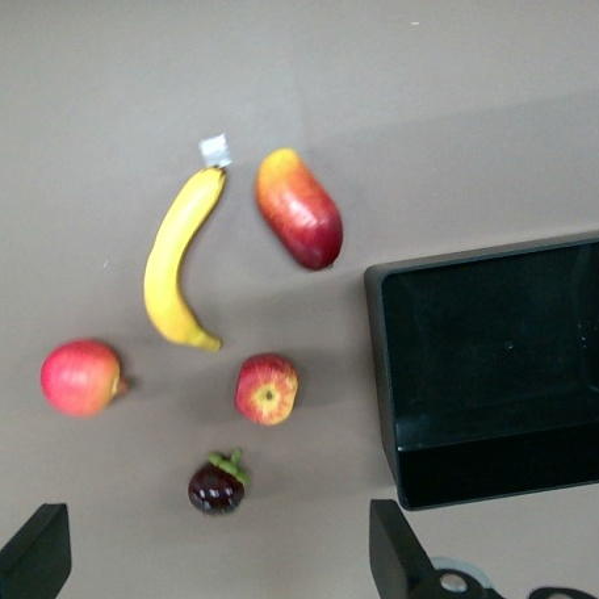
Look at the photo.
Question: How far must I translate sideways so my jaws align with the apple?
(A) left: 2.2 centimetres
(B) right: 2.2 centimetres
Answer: B

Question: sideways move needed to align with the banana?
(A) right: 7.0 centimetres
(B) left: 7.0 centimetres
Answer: B

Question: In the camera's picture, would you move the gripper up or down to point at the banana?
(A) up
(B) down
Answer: A

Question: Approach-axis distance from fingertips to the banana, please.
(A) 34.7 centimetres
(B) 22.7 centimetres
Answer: A

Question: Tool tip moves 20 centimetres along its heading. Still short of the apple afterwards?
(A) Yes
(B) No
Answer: A

